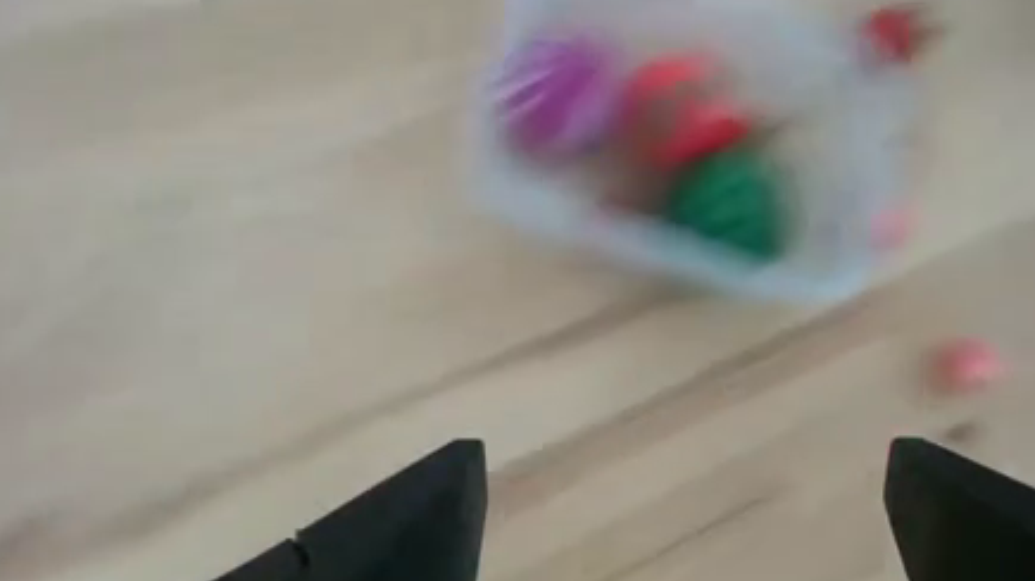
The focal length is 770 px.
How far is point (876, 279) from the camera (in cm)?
44.4
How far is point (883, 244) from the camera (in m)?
0.447
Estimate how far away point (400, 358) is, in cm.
34.2
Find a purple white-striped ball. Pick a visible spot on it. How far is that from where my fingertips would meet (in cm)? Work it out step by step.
Where the fingertips would meet: at (696, 479), depth ≈ 11.0 cm
Purple white-striped ball: at (557, 84), depth ≈ 33.8 cm
Forward = object depth - fingertip depth = 33.8 - 11.0 = 22.8 cm
Right of the fingertips ≈ -4.0 cm
Down from the fingertips ≈ -13.3 cm
Total distance = √(forward² + right² + down²) = √(22.8² + (-4.0)² + (-13.3)²) = 26.7 cm
